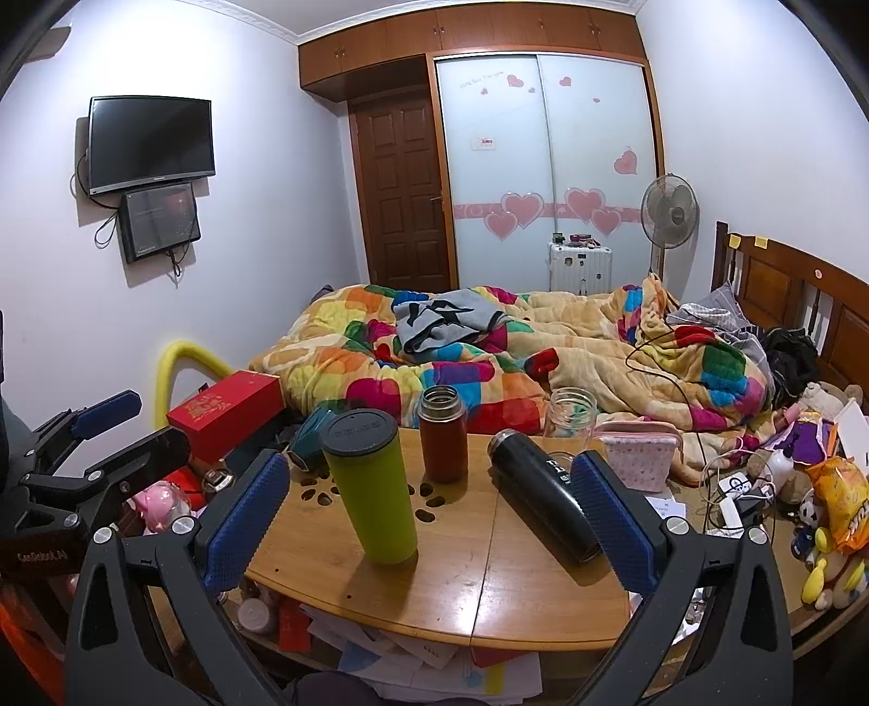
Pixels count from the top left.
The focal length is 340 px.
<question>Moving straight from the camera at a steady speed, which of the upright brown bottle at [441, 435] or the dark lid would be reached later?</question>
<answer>the upright brown bottle</answer>
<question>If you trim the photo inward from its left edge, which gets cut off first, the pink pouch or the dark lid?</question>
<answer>the dark lid</answer>
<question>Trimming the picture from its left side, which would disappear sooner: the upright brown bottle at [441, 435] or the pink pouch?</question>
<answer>the upright brown bottle</answer>
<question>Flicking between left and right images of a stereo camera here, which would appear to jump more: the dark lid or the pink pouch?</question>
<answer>the dark lid</answer>
